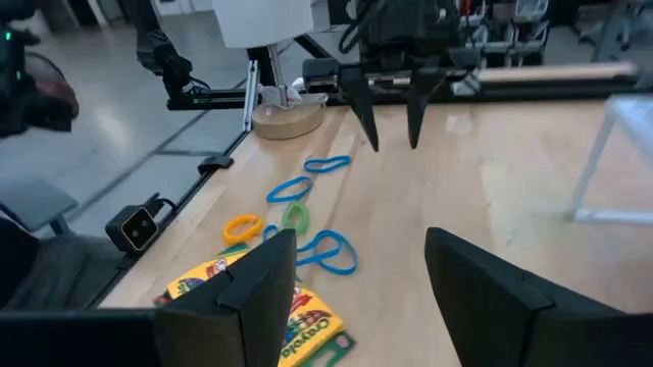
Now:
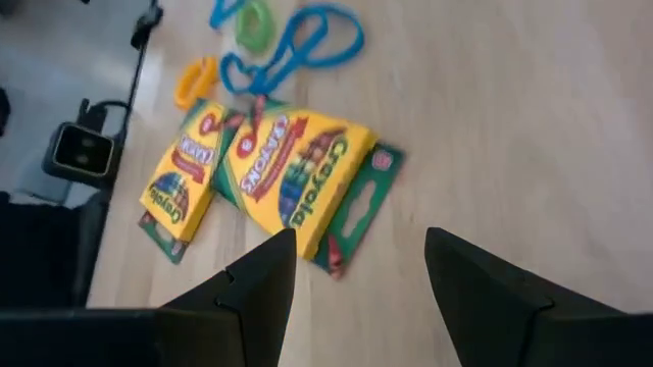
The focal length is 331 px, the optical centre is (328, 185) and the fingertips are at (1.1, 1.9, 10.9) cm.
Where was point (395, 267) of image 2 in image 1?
out of view
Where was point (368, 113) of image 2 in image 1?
[344, 311]
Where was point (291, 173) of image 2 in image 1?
[290, 324]
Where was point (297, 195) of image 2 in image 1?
[289, 338]
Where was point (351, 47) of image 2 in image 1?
[347, 269]
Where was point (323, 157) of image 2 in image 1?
[313, 324]
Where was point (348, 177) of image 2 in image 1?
[321, 343]
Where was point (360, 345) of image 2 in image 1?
out of view
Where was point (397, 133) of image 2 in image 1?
[355, 329]
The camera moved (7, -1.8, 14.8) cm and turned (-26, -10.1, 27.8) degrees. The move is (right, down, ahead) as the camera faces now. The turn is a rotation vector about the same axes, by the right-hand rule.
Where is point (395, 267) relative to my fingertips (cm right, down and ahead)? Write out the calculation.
In image 1: out of view, so can't triangulate
Depth ≈ 14.5 cm
Right of the camera = (x − centre x) × depth / focal length = (395 − 328) × 14.5 / 331 = 2.9 cm
Down from the camera = (y − centre y) × depth / focal length = (267 − 185) × 14.5 / 331 = 3.6 cm
From the fingertips = (right, down, depth) − fingertips = (2.9, 3.6, 14.5) − (1.1, 1.9, 10.9) = (1.8, 1.7, 3.6) cm
Between the fingers? no
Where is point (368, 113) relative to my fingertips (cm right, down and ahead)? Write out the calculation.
In image 1: (344, 311)
Lens distortion: small
Corrected for the turn = (344, 311) rotated by (26, 10.1, -27.8) degrees = (420, 126)
Disparity in x = 420 − 368 = 52 px
Pixels from centre = 420 − 328 = 92 px
Depth = (focal length × move right − pixels from centre × move ahead) / disparity = (331 × 7 − 92 × 14.8) / 52 = (2317 − 1361.6) / 52 = 955.4 / 52 = 18.4 cm
Right of the camera = (x − centre x) × depth / focal length = (368 − 328) × 18.4 / 331 = 2.2 cm
Down from the camera = (y − centre y) × depth / focal length = (113 − 185) × 18.4 / 331 = -4.0 cm
From the fingertips = (right, down, depth) − fingertips = (2.2, -4.0, 18.4) − (1.1, 1.9, 10.9) = (1.1, -5.9, 7.5) cm
Between the fingers? no
